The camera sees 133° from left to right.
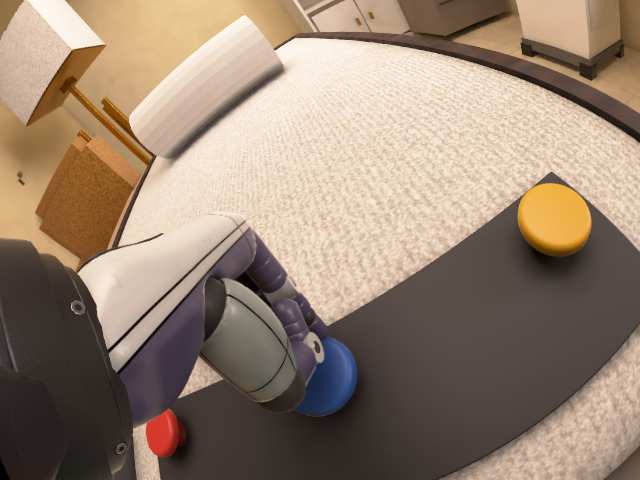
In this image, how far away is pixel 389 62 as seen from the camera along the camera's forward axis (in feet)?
1.425

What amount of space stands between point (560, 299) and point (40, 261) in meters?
0.218

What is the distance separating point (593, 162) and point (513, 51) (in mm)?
2252

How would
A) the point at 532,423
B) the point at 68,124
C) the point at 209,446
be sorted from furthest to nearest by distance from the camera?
1. the point at 68,124
2. the point at 209,446
3. the point at 532,423

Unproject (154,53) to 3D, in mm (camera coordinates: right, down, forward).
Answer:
(-1792, -2019, 2117)

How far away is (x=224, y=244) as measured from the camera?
97mm

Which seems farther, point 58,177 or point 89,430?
point 58,177

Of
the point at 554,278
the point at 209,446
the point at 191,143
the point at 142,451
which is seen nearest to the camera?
the point at 554,278

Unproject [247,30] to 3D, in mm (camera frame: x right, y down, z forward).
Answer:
(-217, -627, 637)

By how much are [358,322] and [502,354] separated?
99mm

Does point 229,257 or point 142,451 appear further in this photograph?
point 142,451

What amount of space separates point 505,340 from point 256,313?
0.140 m

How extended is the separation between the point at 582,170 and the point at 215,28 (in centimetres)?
327.2

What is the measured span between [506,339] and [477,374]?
27 millimetres

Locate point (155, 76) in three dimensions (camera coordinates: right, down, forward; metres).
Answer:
(-1.824, -1.813, 2.293)

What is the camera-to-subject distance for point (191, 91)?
2.283 feet

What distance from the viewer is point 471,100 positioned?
26.8cm

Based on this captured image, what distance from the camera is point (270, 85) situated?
29.20 inches

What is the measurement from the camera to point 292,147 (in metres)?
0.410

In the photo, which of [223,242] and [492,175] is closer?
[223,242]

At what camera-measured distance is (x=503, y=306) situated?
138 mm

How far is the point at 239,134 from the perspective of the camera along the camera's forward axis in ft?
1.948

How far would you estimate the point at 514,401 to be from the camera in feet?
0.346
